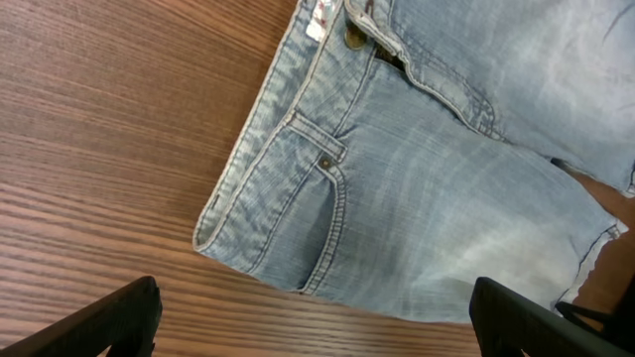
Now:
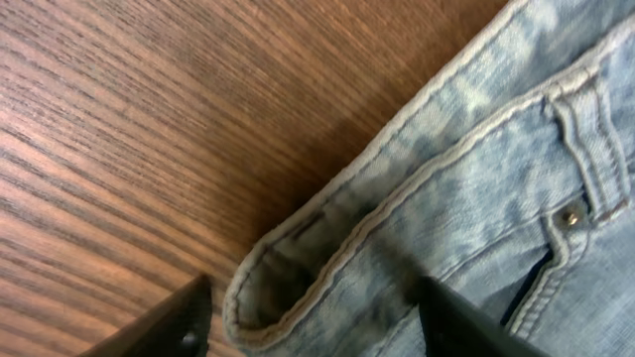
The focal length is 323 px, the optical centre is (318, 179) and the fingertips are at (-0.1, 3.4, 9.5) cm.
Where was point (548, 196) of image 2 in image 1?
[309, 158]
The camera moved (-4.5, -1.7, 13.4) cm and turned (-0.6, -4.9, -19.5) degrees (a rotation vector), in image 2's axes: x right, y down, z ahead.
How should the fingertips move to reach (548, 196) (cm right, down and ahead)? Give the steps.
In image 1: (309, 158)
Lens distortion: small
Without the rotation = (309, 158) rotated by (0.6, 4.9, 19.5) degrees = (344, 157)
Disparity in x = 344 - 548 = -204 px
Pixels from centre = 344 - 318 = 26 px
Depth = (focal length * move right - pixels from centre * move ahead) / disparity = (323 * (-4.5) - 26 * 13.4) / (-204) = (-1453.5 - 348.4) / (-204) = -1801.9 / (-204) = 8.8 cm
Right of the camera = (x - centre x) * depth / focal length = (548 - 318) * 8.8 / 323 = 6.3 cm
Down from the camera = (y - centre y) * depth / focal length = (196 - 179) * 8.8 / 323 = 0.5 cm
Offset = (right, down, depth) - fingertips = (6.3, 0.5, 8.8) - (-0.1, 3.4, 9.5) = (6.4, -2.9, -0.7) cm
Is that point where the fingertips would close? no
